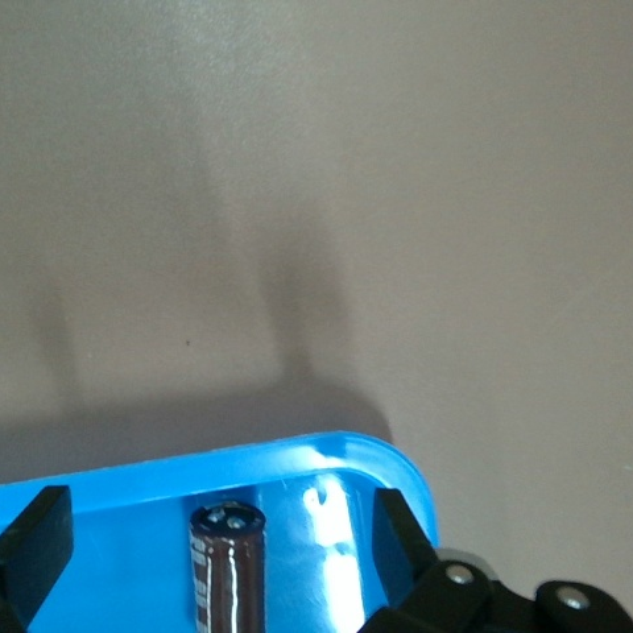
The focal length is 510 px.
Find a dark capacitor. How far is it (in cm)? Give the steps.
Location: (227, 567)
Endpoints: (193, 567), (264, 567)
Span in pixels = 264 - 193 = 71 px
Physical span: about 2.6 cm
Depth = focal length * physical span / span in pixels = 510 * 2.6 / 71 = 18.7 cm
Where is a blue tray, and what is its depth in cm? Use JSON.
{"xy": [92, 483], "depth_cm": 17.7}
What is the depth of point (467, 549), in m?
0.22
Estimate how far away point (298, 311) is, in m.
0.21
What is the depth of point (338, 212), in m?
0.20
